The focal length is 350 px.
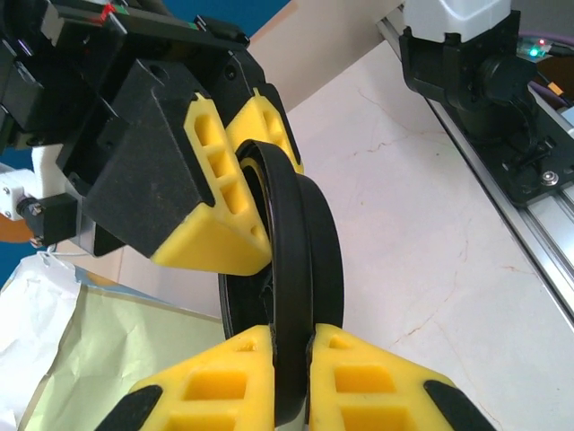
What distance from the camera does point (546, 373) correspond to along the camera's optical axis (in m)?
0.267

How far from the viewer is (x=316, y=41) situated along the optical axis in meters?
0.600

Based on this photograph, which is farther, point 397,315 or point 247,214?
point 397,315

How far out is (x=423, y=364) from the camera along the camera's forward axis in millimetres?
324

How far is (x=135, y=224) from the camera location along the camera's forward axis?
0.384 ft

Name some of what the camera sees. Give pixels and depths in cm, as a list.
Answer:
- black lid (300, 233): 8.6 cm

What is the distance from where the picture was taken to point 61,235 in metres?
0.168

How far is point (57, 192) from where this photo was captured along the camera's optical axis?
0.540 feet

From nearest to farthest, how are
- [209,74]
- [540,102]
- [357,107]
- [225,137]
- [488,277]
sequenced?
[225,137]
[209,74]
[488,277]
[540,102]
[357,107]

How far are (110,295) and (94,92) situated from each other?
0.551 feet

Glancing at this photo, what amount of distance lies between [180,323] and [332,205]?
0.882ft

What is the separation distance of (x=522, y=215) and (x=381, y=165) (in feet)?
0.568

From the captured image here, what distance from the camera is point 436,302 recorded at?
340 mm

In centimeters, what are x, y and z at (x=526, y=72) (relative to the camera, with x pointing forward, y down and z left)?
(27.8, -11.3, -19.0)

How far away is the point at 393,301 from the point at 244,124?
28.4cm

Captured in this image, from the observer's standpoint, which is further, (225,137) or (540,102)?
(540,102)

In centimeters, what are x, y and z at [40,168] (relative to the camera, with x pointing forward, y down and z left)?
(16.0, -2.1, 11.3)

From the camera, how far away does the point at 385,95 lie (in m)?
0.502
